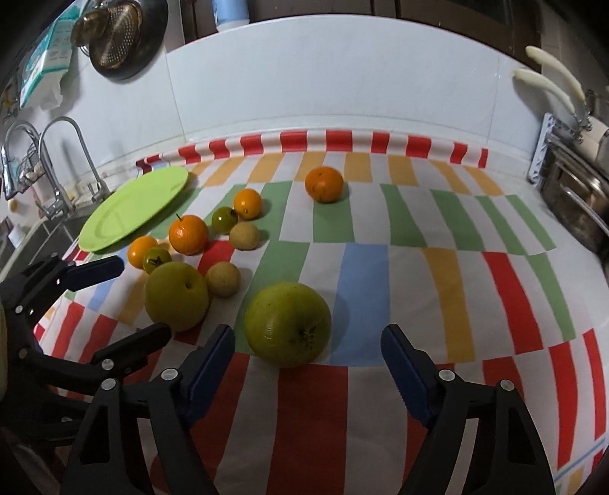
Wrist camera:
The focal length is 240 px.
Once the picture is given a quarter turn to the left, is the orange @ 189,232 positioned higher or lower than the large round green fruit @ 288,318? Answer: lower
Moving at the same steady speed straight from the camera, which could the gripper reach last, the large round green fruit @ 288,318 or the orange @ 189,232? Answer: the orange
To hold on to the orange @ 189,232 with a single half-width crop, which side should I cut away, right or left? Answer: right
After applying np.flipud to the image, which would appear higher, the orange @ 189,232 or the large round green fruit @ 288,318? Answer: the large round green fruit
For the striped cloth @ 426,246 to come early in a sideways sweep across the picture, which side should the sweep start on, left or right? Answer: right
To get the large round green fruit @ 288,318 sharp after focusing on the orange @ 189,232, would the focus have to move farther out? Answer: no
